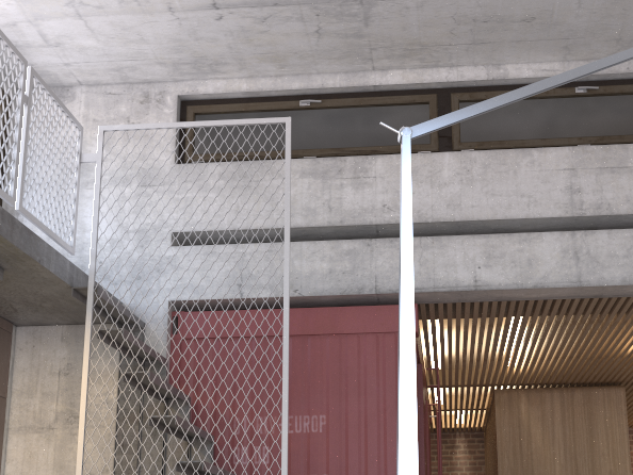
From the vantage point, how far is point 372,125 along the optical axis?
7637 millimetres

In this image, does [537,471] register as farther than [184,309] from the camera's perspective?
Yes

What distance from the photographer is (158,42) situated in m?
7.35

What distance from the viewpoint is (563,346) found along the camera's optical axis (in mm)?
8708

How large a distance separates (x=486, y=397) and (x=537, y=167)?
16.0 feet

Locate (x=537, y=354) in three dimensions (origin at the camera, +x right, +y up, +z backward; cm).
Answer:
(218, -115, -902)

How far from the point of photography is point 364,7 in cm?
686

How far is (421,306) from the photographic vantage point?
24.2 ft

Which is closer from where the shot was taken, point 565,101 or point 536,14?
point 536,14

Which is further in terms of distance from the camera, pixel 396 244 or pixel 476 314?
pixel 476 314

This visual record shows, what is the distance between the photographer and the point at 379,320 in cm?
708

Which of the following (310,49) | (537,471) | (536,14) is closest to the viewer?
(536,14)

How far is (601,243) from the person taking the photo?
6930mm

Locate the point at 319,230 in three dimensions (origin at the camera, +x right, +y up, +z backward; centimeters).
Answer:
(3, 5, -739)

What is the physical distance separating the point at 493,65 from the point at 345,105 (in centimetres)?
123

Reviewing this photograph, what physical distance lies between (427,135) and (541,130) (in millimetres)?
904

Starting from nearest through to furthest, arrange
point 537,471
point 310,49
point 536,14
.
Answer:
point 536,14
point 310,49
point 537,471

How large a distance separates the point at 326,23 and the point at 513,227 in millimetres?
2087

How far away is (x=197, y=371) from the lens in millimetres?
7167

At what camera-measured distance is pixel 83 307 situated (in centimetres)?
684

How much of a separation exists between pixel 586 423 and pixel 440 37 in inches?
203

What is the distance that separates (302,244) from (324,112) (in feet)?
3.85

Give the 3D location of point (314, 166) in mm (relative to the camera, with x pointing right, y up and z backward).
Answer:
(-6, 550, -7472)
